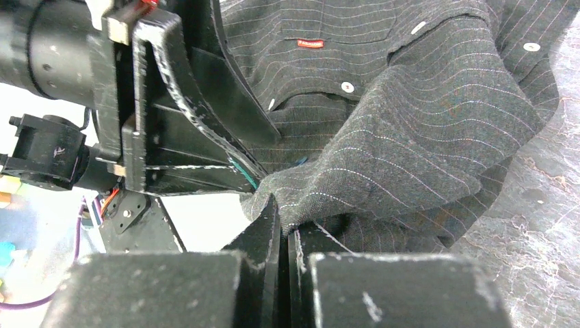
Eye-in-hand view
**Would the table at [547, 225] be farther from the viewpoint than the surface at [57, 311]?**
Yes

